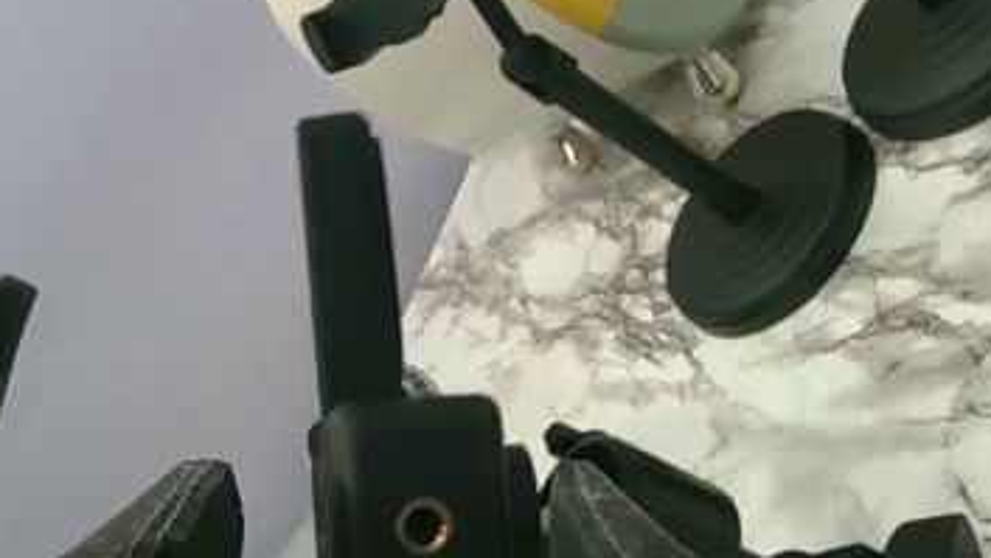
Prompt: Which way is the black round-based phone stand at pixel (739, 276), left or right of the gripper jaws?
Response: right

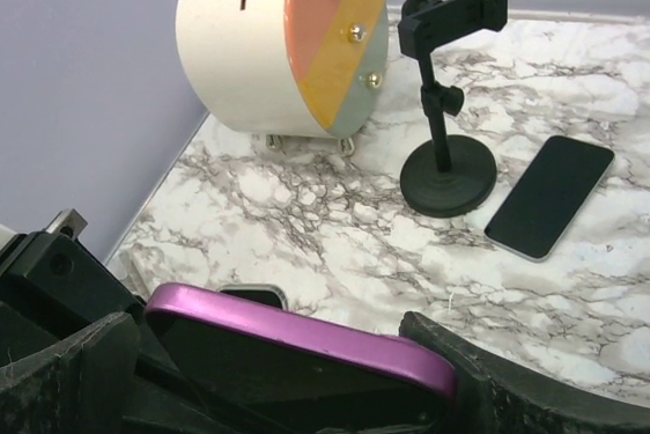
Prompt: Which way is the purple phone at pixel (353, 401), left or right of the gripper jaws?
Response: right

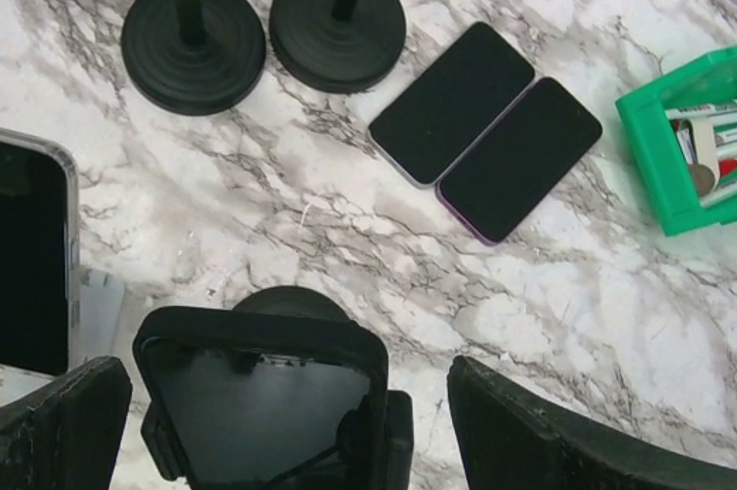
Prompt: Which way is the phone stand at pixel (101, 292), left or right of the gripper jaws?
Response: left

